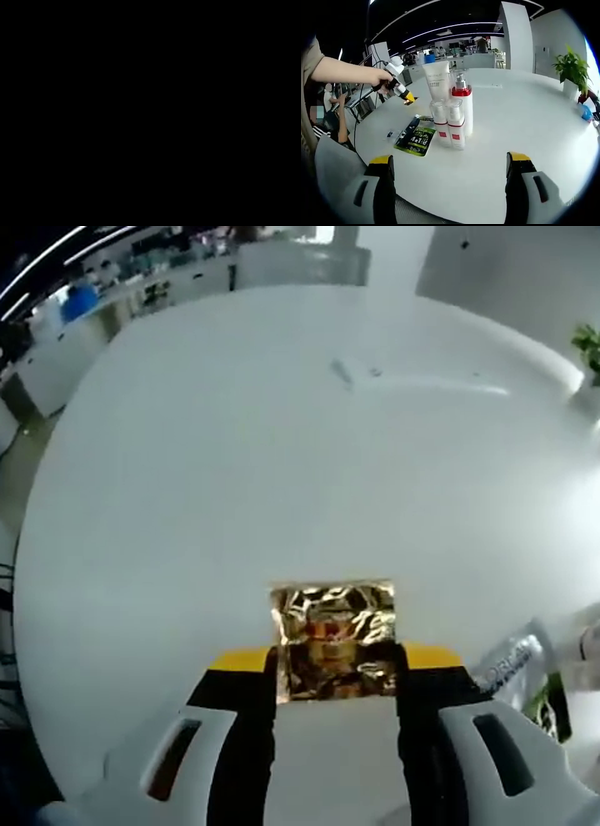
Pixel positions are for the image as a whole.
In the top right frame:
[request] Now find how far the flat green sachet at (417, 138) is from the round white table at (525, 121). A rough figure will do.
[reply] around 34 cm
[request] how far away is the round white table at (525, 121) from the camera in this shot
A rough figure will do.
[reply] around 25 cm
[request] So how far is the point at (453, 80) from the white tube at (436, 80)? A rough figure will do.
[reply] around 4 cm
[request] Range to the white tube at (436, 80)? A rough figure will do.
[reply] around 20 cm
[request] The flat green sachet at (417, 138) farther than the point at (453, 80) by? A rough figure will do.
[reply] around 8 cm
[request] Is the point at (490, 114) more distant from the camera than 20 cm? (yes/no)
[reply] yes
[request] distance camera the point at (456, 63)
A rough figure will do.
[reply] around 223 cm
